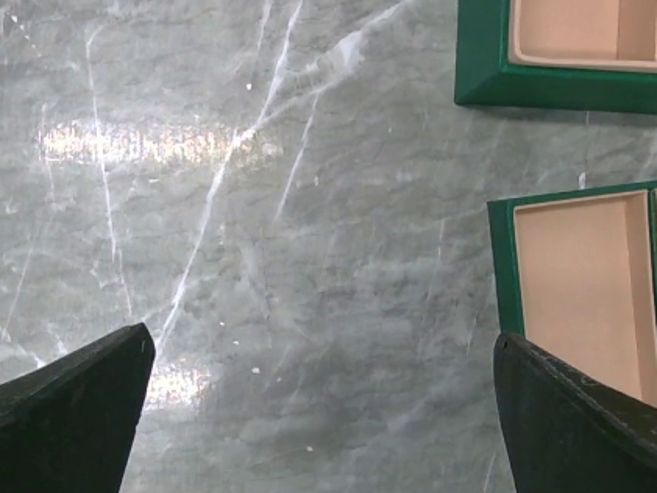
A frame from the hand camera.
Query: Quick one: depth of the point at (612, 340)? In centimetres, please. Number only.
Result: 28.2
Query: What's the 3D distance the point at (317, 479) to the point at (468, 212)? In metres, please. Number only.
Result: 0.142
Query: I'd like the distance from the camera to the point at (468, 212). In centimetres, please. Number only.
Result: 28.0
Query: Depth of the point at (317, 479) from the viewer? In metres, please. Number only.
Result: 0.279
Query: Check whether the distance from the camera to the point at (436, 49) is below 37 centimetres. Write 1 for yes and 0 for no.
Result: 1
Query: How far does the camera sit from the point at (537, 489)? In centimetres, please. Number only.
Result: 11.1
